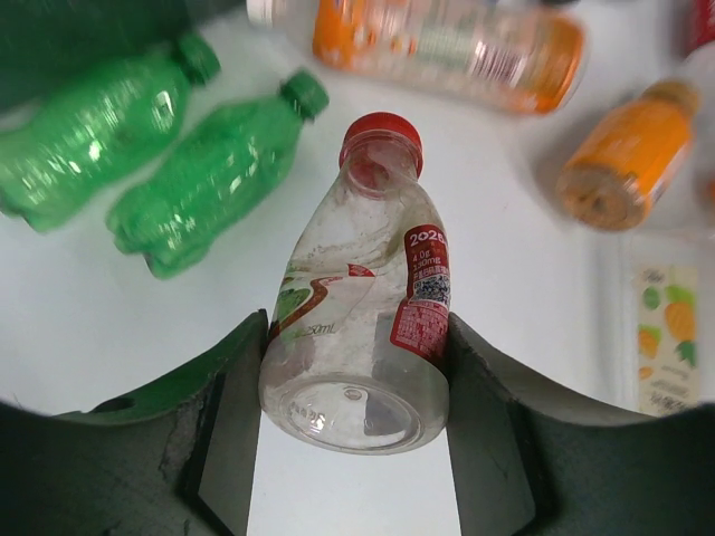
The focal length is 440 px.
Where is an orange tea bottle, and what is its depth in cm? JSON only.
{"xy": [619, 173], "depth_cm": 27.5}
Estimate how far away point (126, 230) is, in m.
0.26
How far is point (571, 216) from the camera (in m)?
0.35
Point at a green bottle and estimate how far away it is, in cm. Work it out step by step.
Location: (221, 170)
Edges: (135, 252), (315, 80)
Apparent span = √((315 - 135)² + (252 - 80)²) = 249 px
Actual span ≈ 15.4 cm
Distance from the camera = focal length × actual span / apparent span = 440 × 15.4 / 249 = 27.2 cm
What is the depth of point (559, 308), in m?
0.35
